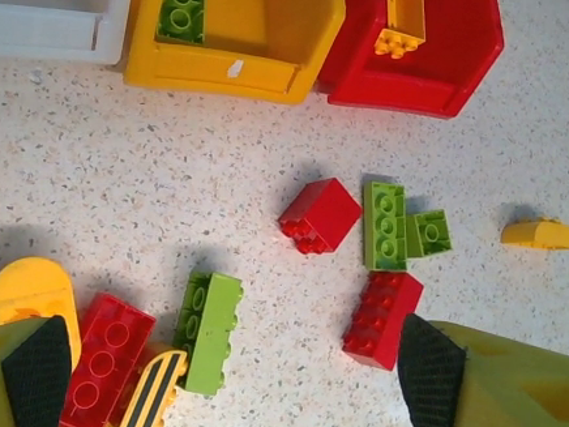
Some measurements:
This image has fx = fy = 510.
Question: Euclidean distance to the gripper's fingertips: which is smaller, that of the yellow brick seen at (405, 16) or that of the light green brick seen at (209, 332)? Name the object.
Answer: The light green brick.

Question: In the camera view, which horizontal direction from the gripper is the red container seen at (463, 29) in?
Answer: Right.

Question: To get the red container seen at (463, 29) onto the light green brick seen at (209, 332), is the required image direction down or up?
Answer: Down.

